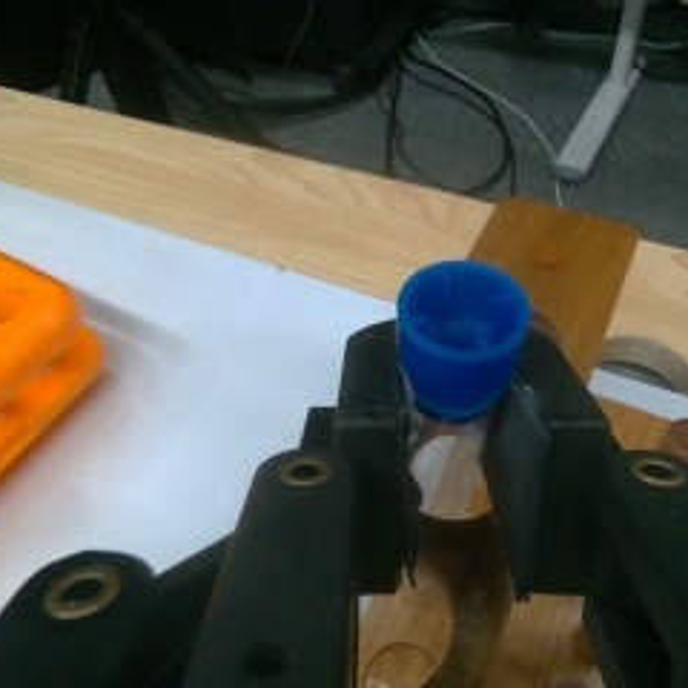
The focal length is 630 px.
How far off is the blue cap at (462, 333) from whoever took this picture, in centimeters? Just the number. 7.9
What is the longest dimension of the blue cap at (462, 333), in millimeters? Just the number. 21
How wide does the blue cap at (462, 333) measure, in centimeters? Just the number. 1.4
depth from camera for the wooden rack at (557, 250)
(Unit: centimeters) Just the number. 14.5
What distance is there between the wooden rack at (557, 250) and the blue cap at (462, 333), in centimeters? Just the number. 7.6
